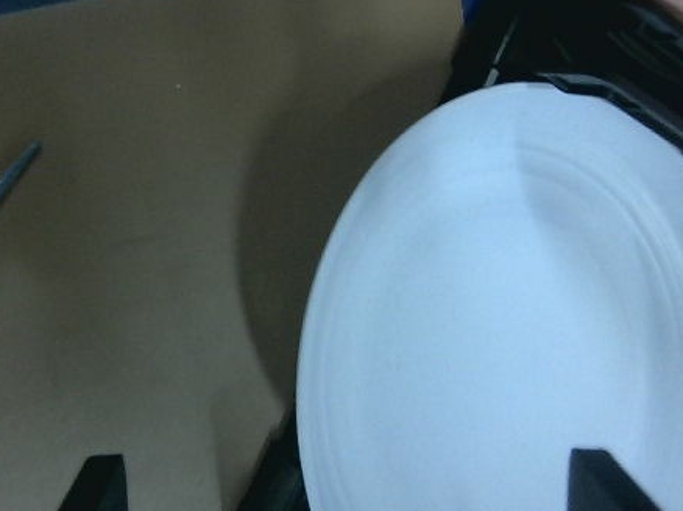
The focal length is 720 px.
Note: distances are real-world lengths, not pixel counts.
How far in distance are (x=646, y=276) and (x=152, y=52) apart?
0.676 ft

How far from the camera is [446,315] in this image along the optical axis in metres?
0.268

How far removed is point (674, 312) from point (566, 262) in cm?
4.8

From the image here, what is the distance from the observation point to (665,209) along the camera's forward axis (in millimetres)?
284

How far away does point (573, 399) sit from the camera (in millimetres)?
295

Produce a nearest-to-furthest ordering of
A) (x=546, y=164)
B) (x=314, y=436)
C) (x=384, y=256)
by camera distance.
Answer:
(x=314, y=436)
(x=384, y=256)
(x=546, y=164)

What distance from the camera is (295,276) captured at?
0.263m

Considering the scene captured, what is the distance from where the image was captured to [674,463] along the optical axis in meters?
0.293

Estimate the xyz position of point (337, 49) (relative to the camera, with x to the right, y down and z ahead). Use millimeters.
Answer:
(-1, -73, 252)

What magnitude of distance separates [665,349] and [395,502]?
0.126m

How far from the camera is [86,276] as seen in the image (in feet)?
0.772

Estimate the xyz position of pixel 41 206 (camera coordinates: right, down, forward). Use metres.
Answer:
(-0.096, -0.016, 0.226)

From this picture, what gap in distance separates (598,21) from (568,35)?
1.0 centimetres

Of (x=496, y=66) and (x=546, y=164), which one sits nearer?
(x=496, y=66)

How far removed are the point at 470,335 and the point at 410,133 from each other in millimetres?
94

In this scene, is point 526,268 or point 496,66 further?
point 526,268

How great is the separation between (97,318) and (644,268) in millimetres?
208

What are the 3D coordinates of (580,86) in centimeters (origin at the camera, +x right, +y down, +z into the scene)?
(7.5, -5.4, 23.2)

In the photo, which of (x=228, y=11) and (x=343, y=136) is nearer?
(x=228, y=11)

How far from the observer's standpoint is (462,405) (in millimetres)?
275

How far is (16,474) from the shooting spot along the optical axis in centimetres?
23.9

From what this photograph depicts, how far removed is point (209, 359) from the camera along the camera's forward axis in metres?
0.257

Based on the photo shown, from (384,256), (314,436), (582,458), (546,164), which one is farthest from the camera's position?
(546,164)
